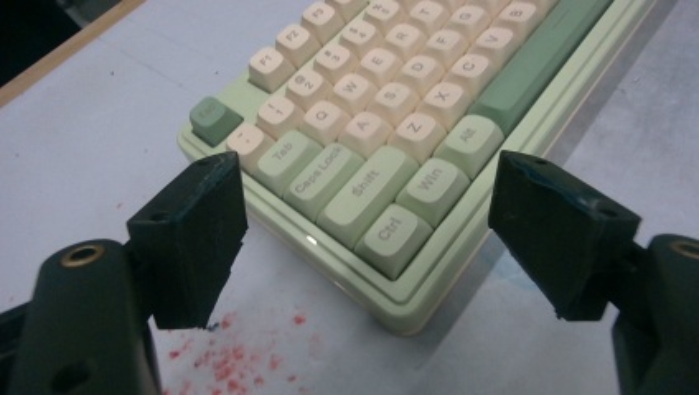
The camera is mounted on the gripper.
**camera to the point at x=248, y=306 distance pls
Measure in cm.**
Somewhere near 14.9 cm.

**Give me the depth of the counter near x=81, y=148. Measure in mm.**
Roughly 239 mm from the viewpoint.

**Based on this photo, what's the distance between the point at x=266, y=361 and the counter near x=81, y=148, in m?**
They're about 0.205 m apart.

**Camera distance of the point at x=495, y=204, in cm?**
That's 10.3 cm.

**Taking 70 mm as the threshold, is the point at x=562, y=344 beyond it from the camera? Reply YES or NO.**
YES

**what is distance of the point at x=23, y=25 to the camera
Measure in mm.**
I'd say 1214 mm.

